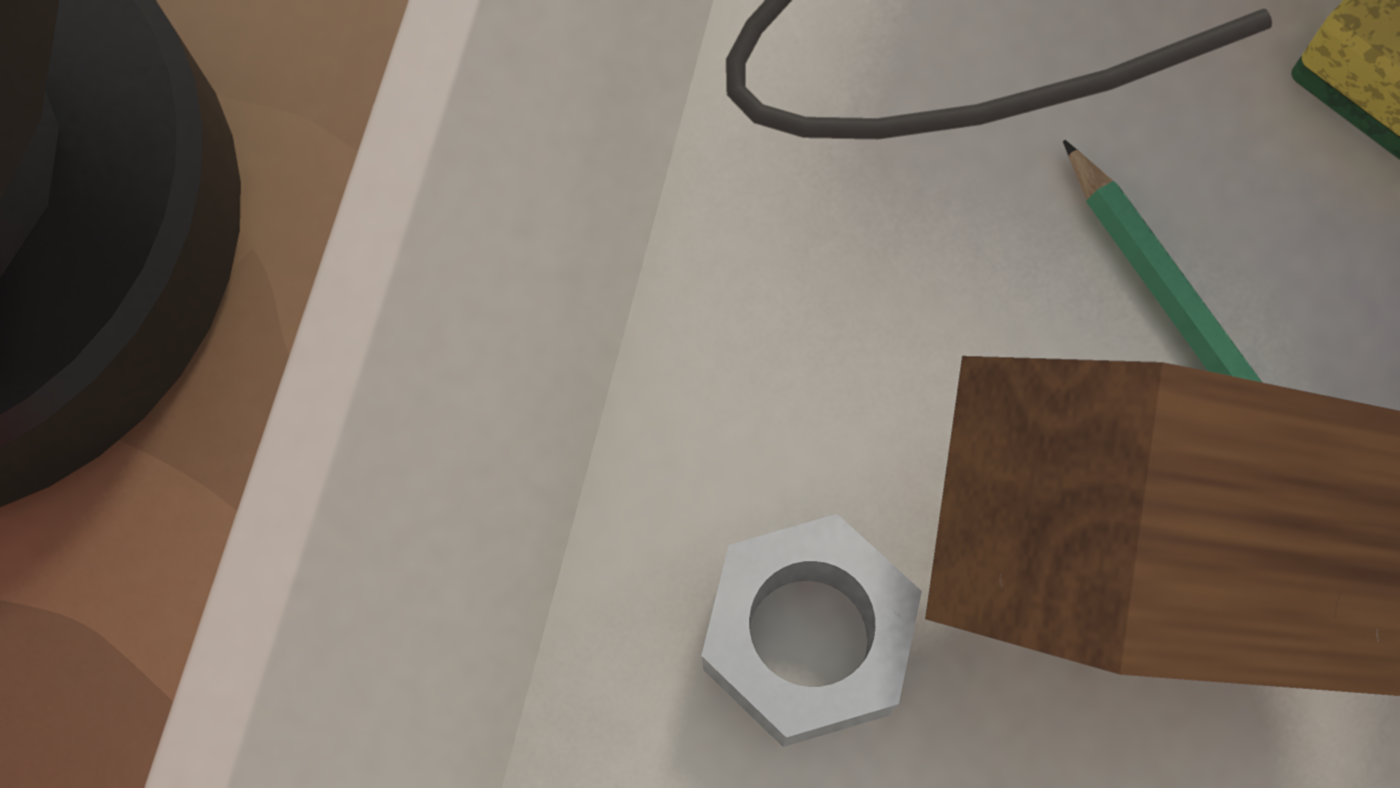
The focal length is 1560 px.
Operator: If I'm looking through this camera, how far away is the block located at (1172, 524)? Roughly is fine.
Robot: Approximately 242 mm.
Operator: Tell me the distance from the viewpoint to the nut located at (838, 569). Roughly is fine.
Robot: 306 mm from the camera.
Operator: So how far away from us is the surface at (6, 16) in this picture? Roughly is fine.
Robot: About 263 mm from the camera.
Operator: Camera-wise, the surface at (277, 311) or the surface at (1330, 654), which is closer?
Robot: The closer one is the surface at (1330, 654).
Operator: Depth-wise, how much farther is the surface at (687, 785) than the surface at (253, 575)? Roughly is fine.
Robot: 155 mm more distance.
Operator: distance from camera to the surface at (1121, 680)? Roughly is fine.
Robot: Around 316 mm.
